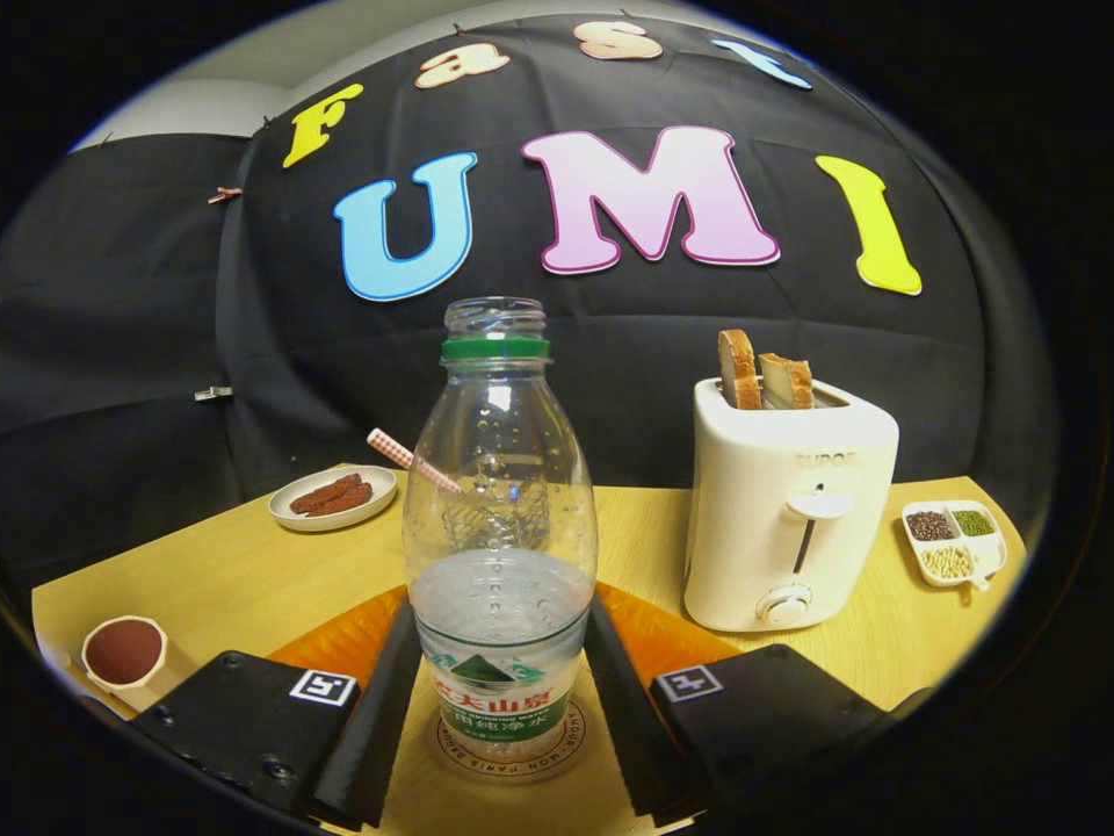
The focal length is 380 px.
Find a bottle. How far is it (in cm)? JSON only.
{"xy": [497, 509], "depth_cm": 9.6}
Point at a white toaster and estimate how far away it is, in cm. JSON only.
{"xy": [796, 466], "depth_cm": 13.6}
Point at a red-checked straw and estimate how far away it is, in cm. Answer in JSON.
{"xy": [378, 439], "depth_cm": 27.5}
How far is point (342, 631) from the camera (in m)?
0.099
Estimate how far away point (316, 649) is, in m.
0.085
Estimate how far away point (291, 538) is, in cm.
42.4
